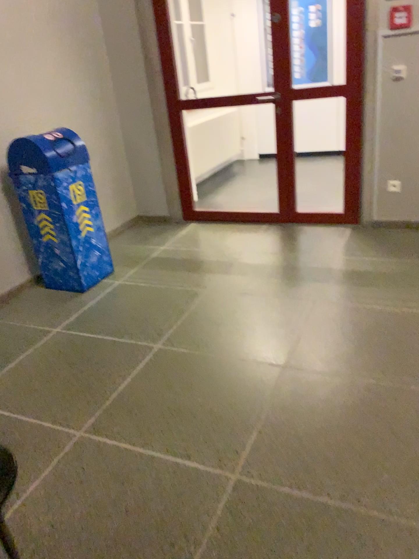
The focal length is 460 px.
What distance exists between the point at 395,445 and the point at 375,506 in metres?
0.31

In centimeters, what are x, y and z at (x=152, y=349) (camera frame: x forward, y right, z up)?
(252, -30, -41)

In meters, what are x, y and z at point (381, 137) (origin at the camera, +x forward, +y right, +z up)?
(3.48, 1.30, 1.02)

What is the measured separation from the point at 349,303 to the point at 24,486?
6.39 feet

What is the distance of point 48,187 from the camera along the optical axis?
3.04 m

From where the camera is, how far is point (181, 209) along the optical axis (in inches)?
173

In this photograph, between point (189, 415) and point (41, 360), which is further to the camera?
point (41, 360)

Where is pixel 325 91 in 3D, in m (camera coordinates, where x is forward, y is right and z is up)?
(3.61, 0.91, 1.42)

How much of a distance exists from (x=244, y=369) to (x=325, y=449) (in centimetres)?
62

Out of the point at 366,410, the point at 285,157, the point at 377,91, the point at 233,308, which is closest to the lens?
the point at 366,410

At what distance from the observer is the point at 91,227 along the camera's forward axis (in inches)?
132

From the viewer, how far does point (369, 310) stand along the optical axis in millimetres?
2691

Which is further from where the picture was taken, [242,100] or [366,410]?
[242,100]

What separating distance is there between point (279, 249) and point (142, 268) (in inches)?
43.4

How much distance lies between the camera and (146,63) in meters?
4.03

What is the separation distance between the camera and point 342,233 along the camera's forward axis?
149 inches

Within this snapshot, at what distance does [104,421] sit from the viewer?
2047 millimetres

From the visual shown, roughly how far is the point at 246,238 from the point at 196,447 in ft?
8.00

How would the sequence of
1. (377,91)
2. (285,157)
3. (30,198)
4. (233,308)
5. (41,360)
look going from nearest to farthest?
(41,360) < (233,308) < (30,198) < (377,91) < (285,157)

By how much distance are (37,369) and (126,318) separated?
2.02 feet

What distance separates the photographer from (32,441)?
1.98m

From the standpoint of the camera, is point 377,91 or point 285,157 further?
point 285,157

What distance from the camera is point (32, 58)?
3367 mm
